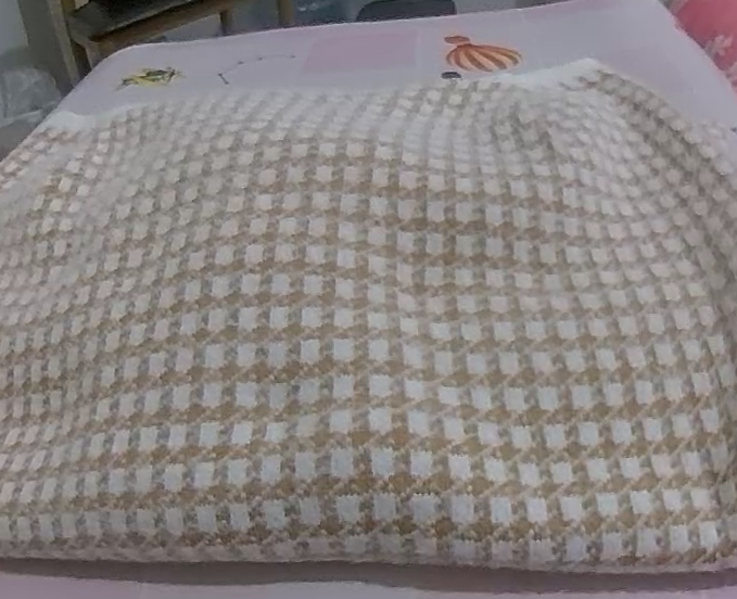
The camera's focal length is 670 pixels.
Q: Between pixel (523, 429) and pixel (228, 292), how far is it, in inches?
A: Roughly 4.5in.
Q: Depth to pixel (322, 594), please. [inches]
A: The depth is 8.1in.
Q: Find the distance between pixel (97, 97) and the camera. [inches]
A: Around 22.4in.
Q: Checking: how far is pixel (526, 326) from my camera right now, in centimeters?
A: Estimated at 23.5cm.
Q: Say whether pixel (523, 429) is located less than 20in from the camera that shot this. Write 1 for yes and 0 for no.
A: 1
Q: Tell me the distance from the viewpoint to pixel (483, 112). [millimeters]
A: Somewhere near 340mm.
